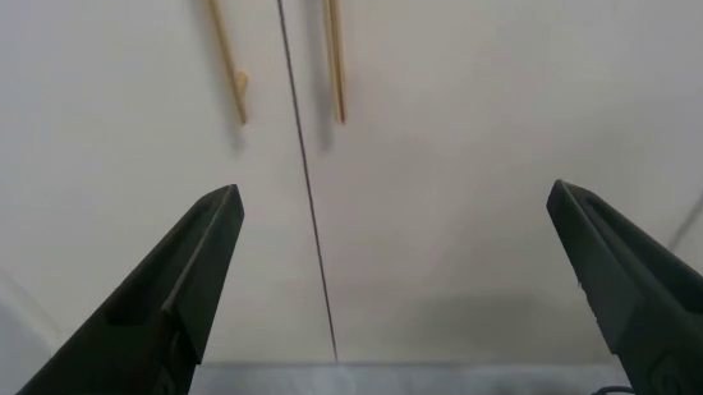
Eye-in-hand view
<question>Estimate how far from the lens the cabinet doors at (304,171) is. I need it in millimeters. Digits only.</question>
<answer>391</answer>
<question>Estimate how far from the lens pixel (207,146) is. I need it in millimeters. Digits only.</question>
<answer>372</answer>
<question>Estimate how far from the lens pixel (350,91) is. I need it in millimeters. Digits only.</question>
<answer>336</answer>
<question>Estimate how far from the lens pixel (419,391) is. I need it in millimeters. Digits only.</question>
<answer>745</answer>
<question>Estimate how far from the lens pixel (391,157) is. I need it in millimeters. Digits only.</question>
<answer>380</answer>
